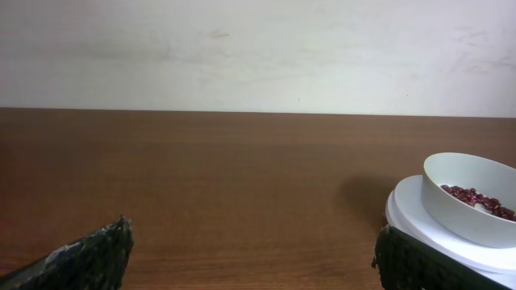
Operator: Horizontal alignment with the bowl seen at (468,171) requires moving which way, left or right?
Robot: Right
Operator: Need depth of the bowl from the camera.
Robot: Roughly 32.4 cm
